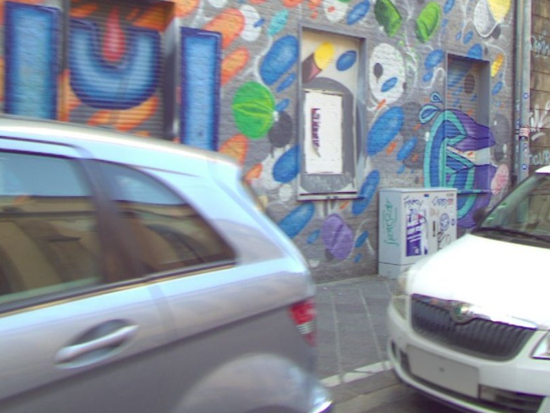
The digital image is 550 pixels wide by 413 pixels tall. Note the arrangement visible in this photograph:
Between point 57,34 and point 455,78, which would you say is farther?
point 455,78

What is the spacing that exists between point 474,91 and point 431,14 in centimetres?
151

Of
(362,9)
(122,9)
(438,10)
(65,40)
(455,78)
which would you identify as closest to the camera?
(65,40)

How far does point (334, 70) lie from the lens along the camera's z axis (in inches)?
300

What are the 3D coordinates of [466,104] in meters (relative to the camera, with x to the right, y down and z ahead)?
(2.64, -1.36, 9.43)

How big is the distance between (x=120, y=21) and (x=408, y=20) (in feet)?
12.6

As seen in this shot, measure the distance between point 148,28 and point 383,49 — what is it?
3.08m

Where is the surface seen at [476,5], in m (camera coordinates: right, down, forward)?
(2.72, -2.60, 9.14)

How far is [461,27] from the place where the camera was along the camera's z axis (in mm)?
8896

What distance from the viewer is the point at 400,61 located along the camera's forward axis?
26.7 ft

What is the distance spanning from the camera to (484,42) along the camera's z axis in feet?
30.6

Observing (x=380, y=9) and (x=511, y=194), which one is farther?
(x=380, y=9)

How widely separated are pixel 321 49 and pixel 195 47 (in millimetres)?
1781

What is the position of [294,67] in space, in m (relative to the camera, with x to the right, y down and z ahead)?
(0.20, -1.38, 6.98)

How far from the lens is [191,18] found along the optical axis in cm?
611

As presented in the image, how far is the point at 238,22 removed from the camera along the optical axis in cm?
645

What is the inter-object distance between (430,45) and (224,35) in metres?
3.26

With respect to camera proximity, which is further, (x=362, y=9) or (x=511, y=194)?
(x=362, y=9)

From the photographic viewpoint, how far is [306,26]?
7.21 metres

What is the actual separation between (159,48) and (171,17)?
0.29m

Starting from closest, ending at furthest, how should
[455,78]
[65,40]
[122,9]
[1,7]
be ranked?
[1,7]
[65,40]
[122,9]
[455,78]

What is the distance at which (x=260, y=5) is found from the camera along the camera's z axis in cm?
660

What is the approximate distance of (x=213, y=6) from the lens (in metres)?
6.26
